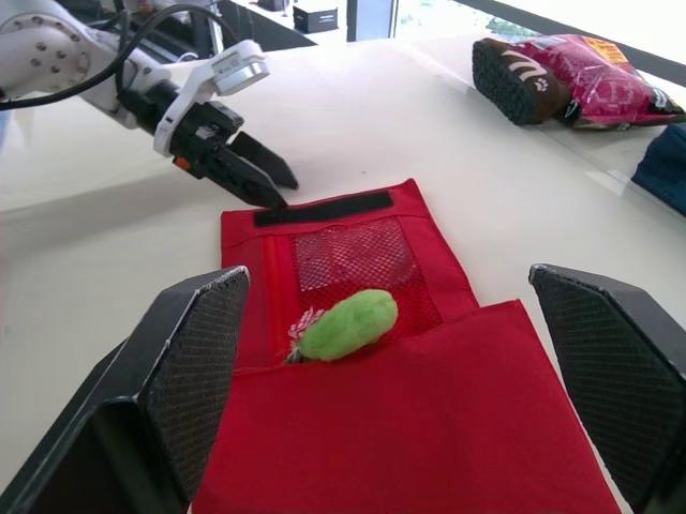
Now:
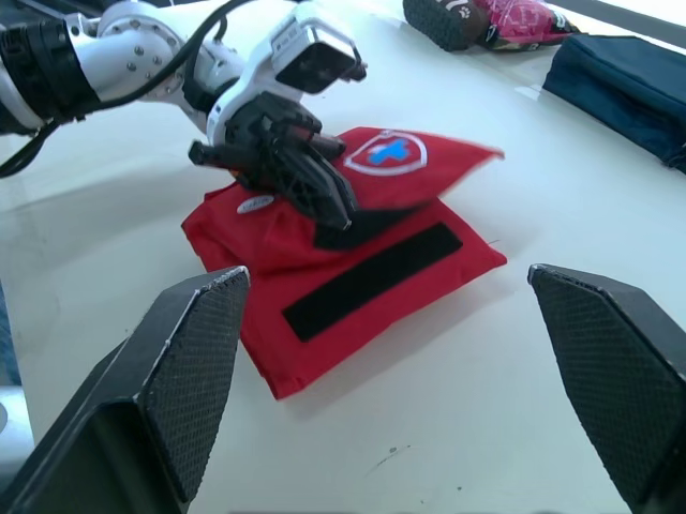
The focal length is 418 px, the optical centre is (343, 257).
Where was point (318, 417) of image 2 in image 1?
out of view
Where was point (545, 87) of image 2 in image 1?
[634, 179]
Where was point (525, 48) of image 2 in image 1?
[613, 128]
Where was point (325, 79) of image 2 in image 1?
moved
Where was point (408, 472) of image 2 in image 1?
out of view
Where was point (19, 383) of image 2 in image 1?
out of view
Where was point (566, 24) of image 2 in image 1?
[668, 103]
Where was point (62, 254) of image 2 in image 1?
[24, 339]
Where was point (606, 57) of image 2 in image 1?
out of view
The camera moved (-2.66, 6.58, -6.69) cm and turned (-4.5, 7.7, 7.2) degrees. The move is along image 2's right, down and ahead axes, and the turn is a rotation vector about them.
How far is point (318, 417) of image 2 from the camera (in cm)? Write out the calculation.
Match in image 1: out of view, so can't triangulate
Depth by eye ≈ 23.3 cm
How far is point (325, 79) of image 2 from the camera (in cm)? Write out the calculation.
Match in image 1: it moved, so can't triangulate
Depth by eye ≈ 27.5 cm
